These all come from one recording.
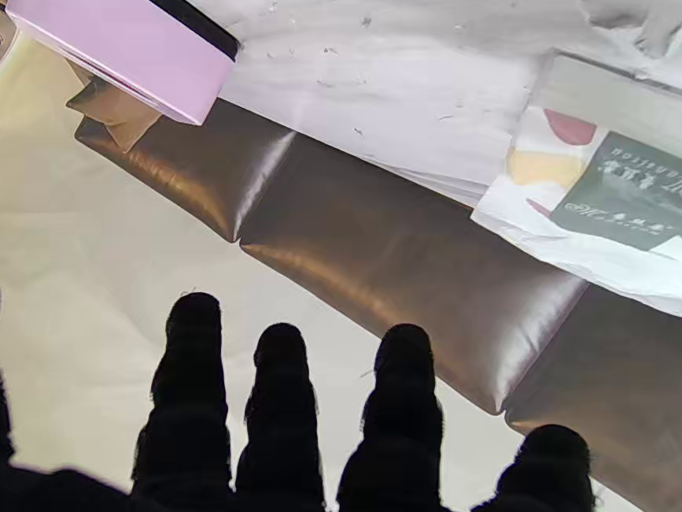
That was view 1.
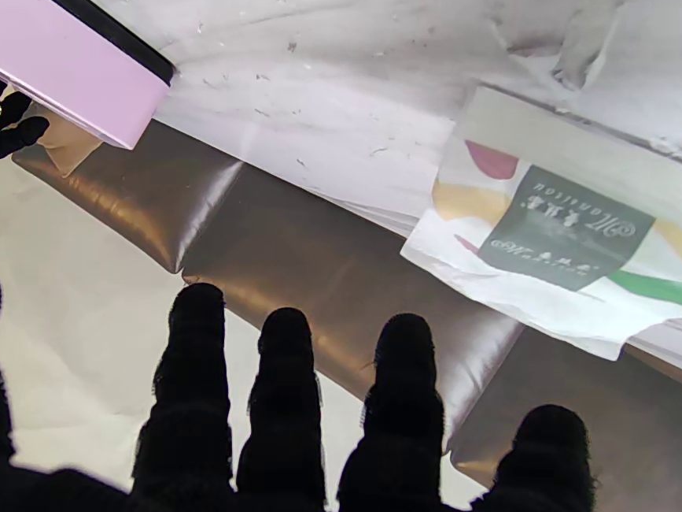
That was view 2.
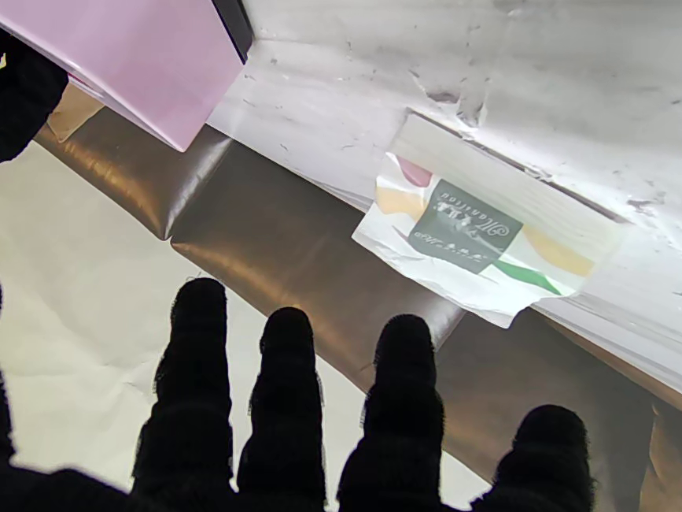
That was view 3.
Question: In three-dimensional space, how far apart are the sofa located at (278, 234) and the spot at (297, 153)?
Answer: ~0.144m

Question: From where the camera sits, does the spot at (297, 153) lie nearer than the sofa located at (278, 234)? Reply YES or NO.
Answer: YES

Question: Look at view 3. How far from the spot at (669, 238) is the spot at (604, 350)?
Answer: ~0.351m

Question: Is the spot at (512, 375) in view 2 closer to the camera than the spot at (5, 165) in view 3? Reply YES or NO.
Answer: YES

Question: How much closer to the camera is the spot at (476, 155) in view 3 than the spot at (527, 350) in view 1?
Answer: 0.268m

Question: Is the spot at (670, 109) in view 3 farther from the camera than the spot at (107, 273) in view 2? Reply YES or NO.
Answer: NO

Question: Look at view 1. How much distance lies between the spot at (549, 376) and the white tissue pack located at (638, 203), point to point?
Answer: ~0.336m

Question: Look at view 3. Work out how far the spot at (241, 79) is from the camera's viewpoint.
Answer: ~0.329m

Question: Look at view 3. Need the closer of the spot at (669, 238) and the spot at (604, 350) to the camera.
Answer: the spot at (669, 238)

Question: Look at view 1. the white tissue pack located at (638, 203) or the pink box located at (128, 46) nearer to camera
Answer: the white tissue pack

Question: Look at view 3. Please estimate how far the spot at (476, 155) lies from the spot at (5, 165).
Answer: ~0.768m

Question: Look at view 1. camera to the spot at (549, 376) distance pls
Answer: ~0.475m

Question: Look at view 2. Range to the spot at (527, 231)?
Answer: ~0.178m

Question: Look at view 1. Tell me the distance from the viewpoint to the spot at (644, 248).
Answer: ~0.208m

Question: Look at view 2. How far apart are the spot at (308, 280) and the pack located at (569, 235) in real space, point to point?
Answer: ~0.374m

